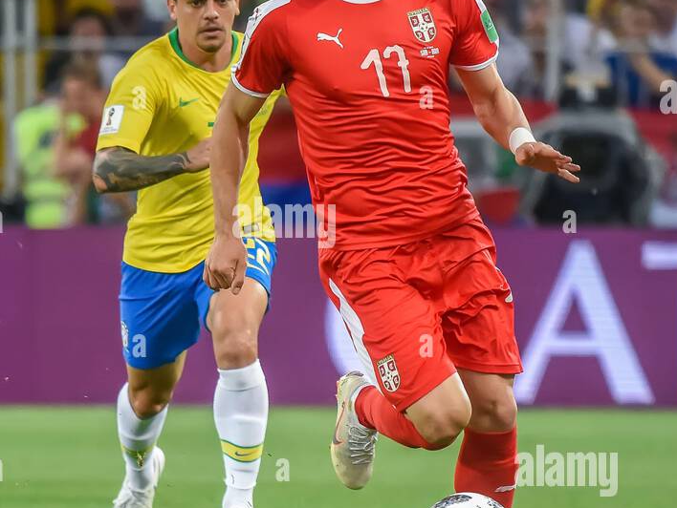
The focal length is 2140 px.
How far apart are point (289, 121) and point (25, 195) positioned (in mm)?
2179

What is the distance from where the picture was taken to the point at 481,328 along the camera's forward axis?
25.9ft

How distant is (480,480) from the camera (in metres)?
8.00

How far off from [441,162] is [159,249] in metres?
1.98

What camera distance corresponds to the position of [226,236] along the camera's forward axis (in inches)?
310

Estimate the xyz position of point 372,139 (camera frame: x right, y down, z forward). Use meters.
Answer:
(0.13, -0.42, 7.90)

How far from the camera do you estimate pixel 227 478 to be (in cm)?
892

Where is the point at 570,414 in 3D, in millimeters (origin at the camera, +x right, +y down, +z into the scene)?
(1657, 1152, 15314)

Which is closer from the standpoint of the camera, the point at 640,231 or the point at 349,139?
the point at 349,139

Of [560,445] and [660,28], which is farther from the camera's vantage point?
[660,28]

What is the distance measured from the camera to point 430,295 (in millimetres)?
7921

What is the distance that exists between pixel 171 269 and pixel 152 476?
0.96 metres

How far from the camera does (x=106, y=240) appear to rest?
15650 millimetres

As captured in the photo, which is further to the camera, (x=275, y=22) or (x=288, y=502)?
(x=288, y=502)

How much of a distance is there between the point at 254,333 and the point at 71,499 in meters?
2.70

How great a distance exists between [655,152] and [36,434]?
16.9 ft

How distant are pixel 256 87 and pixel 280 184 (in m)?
8.18

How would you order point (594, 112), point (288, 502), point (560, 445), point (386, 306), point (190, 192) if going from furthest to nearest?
1. point (594, 112)
2. point (560, 445)
3. point (288, 502)
4. point (190, 192)
5. point (386, 306)

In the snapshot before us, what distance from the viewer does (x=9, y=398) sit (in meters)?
15.7

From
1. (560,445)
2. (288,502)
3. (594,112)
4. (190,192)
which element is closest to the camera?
(190,192)

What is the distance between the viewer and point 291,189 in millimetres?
16046

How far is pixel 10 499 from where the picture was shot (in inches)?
448

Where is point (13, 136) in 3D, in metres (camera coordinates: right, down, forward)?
(-2.54, -0.93, 16.70)
